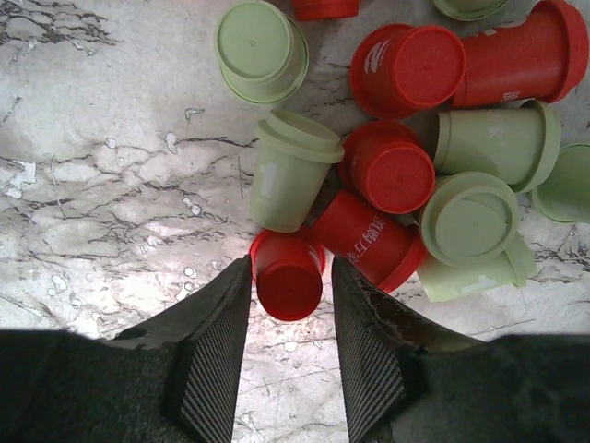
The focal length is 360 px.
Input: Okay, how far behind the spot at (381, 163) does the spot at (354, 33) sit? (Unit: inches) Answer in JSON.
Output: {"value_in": 1.0}
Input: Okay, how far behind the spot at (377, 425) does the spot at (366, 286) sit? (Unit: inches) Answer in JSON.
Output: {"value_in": 1.5}
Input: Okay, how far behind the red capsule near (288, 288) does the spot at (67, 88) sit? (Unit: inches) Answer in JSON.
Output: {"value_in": 1.0}
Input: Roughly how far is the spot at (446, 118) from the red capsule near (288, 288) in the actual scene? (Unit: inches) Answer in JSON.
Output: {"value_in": 3.5}
